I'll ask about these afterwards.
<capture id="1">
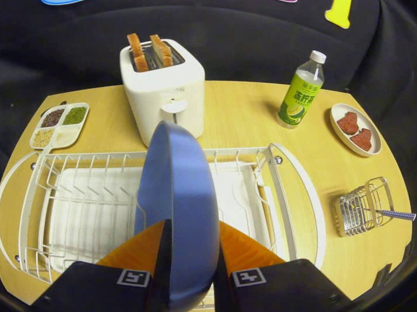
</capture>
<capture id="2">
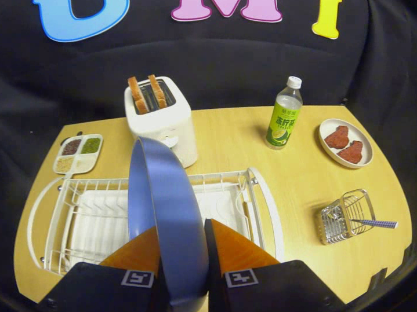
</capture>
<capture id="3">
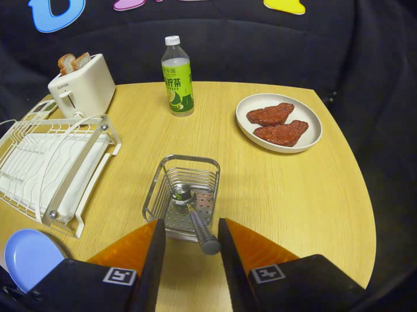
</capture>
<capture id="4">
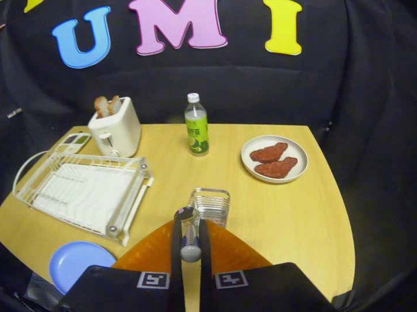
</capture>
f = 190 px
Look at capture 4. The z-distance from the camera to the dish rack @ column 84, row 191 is 46.7 centimetres.
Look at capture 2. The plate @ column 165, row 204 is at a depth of 9.7 centimetres.
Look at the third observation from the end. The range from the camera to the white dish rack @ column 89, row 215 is 33.7 centimetres.
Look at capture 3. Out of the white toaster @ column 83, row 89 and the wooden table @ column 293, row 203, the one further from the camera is the white toaster.
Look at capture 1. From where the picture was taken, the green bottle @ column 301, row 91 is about 33.2 centimetres away.
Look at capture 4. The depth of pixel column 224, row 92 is 75.1 centimetres.
